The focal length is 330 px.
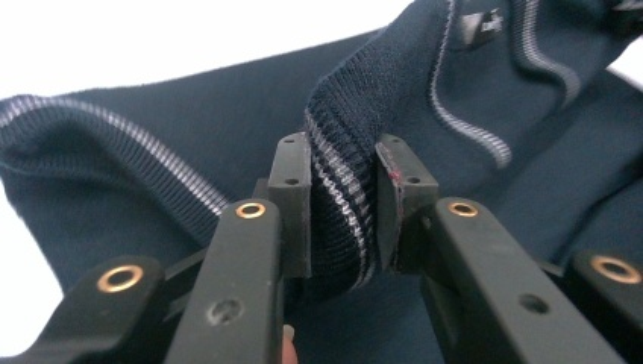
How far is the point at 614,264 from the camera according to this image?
0.212 ft

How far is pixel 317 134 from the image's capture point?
108 millimetres

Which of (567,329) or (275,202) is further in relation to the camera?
(275,202)

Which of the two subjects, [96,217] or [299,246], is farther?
[96,217]

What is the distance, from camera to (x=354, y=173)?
0.350 feet

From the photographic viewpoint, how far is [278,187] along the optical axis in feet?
0.281

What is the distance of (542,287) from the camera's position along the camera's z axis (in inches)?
2.21

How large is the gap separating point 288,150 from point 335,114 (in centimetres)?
2.0

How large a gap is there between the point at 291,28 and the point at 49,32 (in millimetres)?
149

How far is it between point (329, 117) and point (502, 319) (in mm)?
76

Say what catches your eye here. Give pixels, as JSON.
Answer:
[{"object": "sweater", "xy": [190, 129]}]

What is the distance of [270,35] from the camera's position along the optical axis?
23.4 cm

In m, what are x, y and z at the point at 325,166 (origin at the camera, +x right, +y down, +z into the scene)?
(0.001, -0.005, 0.105)

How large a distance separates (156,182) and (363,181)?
3.18 inches

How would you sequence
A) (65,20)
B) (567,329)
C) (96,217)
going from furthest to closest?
(65,20) > (96,217) > (567,329)

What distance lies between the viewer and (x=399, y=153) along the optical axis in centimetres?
10.5

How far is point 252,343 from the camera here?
0.153ft

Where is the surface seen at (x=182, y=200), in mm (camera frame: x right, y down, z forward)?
(-55, 7, 129)
